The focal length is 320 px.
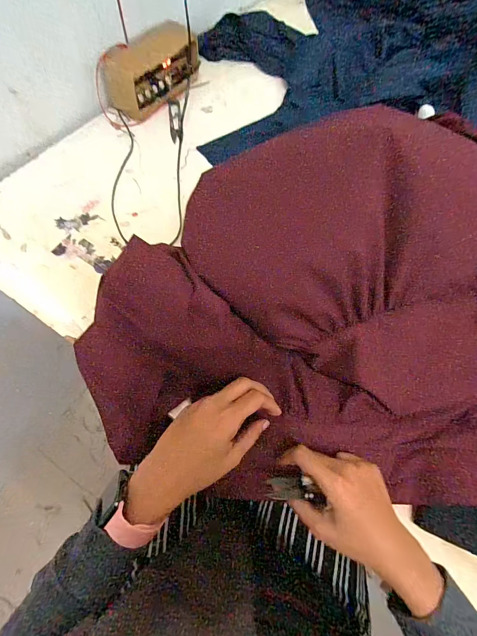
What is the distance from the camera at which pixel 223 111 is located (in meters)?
0.604

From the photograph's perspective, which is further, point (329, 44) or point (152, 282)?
point (329, 44)

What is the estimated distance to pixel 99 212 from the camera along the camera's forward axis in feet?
1.625

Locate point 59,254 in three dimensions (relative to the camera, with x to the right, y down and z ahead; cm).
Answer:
(-26.0, -9.3, 46.1)

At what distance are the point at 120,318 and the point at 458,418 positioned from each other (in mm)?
421

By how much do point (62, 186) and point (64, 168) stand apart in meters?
0.041

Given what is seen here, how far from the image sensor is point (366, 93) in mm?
604

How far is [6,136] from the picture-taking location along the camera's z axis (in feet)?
1.642

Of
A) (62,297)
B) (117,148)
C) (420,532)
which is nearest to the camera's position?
(420,532)

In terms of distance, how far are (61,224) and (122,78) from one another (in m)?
0.280

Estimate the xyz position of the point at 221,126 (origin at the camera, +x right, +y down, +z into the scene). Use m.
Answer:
(-0.031, -0.358, 0.592)

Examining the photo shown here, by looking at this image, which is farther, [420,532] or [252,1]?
[252,1]

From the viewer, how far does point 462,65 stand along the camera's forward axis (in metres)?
0.590

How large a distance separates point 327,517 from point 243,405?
0.136m

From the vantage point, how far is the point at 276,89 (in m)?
0.629

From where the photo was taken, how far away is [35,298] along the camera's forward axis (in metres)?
0.430

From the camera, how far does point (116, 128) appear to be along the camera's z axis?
0.566m

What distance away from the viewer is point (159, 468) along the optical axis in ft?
0.944

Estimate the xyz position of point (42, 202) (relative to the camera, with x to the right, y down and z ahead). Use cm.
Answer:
(-30.4, -18.0, 49.2)

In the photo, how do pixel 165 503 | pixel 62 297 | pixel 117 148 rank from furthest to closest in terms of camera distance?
pixel 117 148, pixel 62 297, pixel 165 503

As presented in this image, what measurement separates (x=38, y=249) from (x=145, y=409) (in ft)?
0.945

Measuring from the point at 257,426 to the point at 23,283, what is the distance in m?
0.369

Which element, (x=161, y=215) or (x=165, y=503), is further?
(x=161, y=215)
